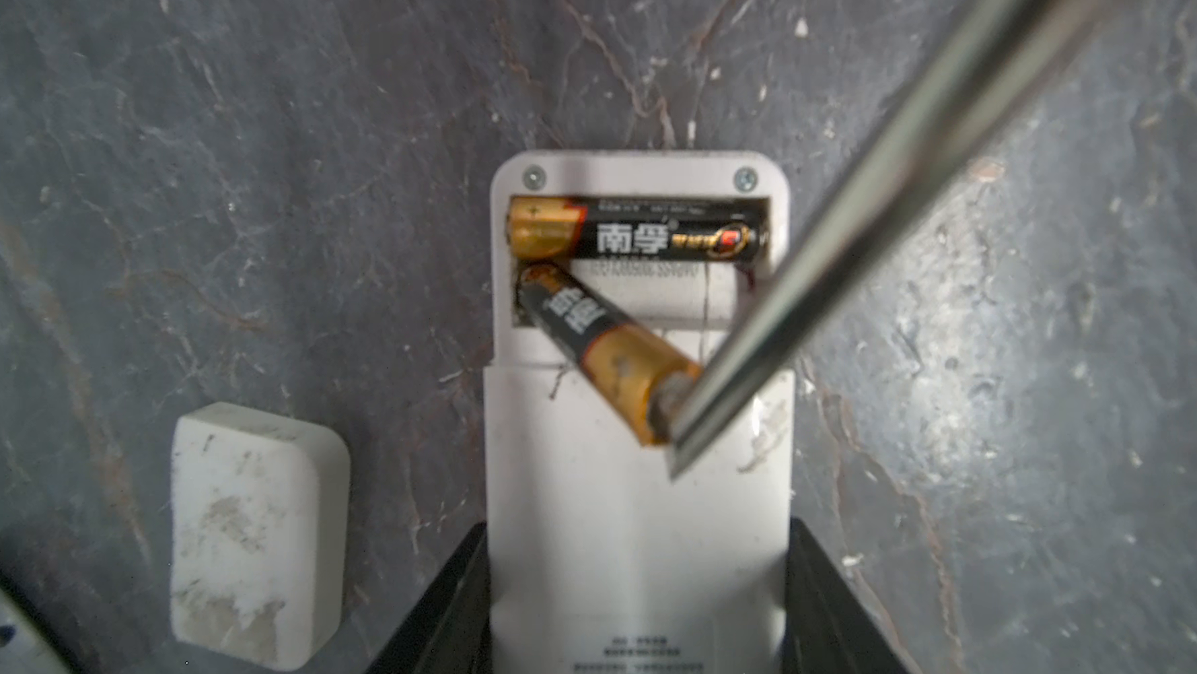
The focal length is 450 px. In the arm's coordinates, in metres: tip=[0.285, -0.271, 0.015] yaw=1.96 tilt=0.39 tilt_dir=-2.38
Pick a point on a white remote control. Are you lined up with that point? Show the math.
White remote control: at (639, 575)
Spot straight below the gripper: (632, 554)
Offset right in the picture ≈ 0.003 m
Offset up in the picture ≈ 0.006 m (measured parallel to the ground, though from here the point appears below the landing spot)
Picture right, in the arm's axes = (cos(yaw), sin(yaw)) = (cos(1.96), sin(1.96)) = (-0.379, 0.925)
Picture up, in the arm's axes = (-sin(yaw), cos(yaw)) = (-0.925, -0.379)
Move = offset right * picture right + offset up * picture up = 0.003 * (-0.379, 0.925) + 0.006 * (-0.925, -0.379) = (-0.007, 0.001) m
Target = tip + move = (0.285, -0.271) + (-0.007, 0.001) = (0.278, -0.270) m
Length of the move = sqrt((-0.007)^2 + 0.001^2) = 0.007 m
Lined up (within 0.02 m)? 0.007 < 0.02, so yes
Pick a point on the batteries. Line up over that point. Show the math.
Batteries: at (639, 237)
Spot straight below the gripper: (632, 554)
Offset right in the picture ≈ 0.004 m
Offset up in the picture ≈ 0.061 m
Picture right, in the arm's axes = (cos(yaw), sin(yaw)) = (cos(1.96), sin(1.96)) = (-0.379, 0.925)
Picture up, in the arm's axes = (-sin(yaw), cos(yaw)) = (-0.925, -0.379)
Move = offset right * picture right + offset up * picture up = 0.004 * (-0.379, 0.925) + 0.061 * (-0.925, -0.379) = (-0.058, -0.019) m
Target = tip + move = (0.285, -0.271) + (-0.058, -0.019) = (0.227, -0.290) m
Length of the move = sqrt((-0.058)^2 + (-0.019)^2) = 0.061 m
Lined up already (within 0.02 m)? 0.061 >= 0.02, so no
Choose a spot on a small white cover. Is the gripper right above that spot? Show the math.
Small white cover: at (259, 533)
Spot straight below the gripper: (632, 554)
Offset right in the picture ≈ -0.087 m
Offset up in the picture ≈ -0.001 m
Picture right, in the arm's axes = (cos(yaw), sin(yaw)) = (cos(1.96), sin(1.96)) = (-0.379, 0.925)
Picture up, in the arm's axes = (-sin(yaw), cos(yaw)) = (-0.925, -0.379)
Move = offset right * picture right + offset up * picture up = -0.087 * (-0.379, 0.925) + (-0.001) * (-0.925, -0.379) = (0.034, -0.080) m
Target = tip + move = (0.285, -0.271) + (0.034, -0.080) = (0.319, -0.351) m
Length of the move = sqrt(0.034^2 + (-0.080)^2) = 0.087 m
Lined up (within 0.02 m)? 0.087 >= 0.02, so no
